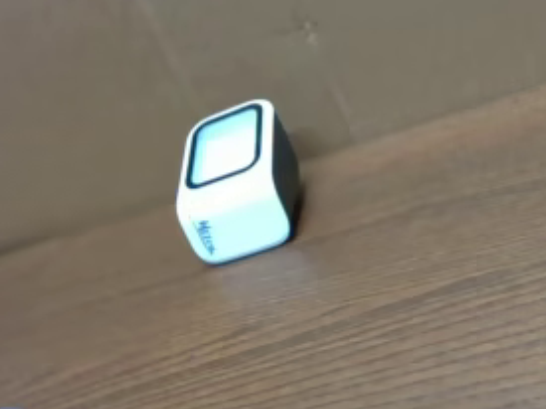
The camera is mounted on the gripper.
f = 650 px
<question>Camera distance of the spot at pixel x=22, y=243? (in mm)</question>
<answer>855 mm.</answer>
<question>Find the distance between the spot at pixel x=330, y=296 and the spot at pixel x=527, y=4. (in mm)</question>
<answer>309 mm.</answer>
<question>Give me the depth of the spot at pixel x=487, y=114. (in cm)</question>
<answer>56.4 cm.</answer>
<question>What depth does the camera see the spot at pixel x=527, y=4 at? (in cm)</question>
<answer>53.3 cm.</answer>
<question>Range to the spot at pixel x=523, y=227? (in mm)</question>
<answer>403 mm.</answer>
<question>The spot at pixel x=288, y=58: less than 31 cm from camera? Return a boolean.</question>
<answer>False</answer>
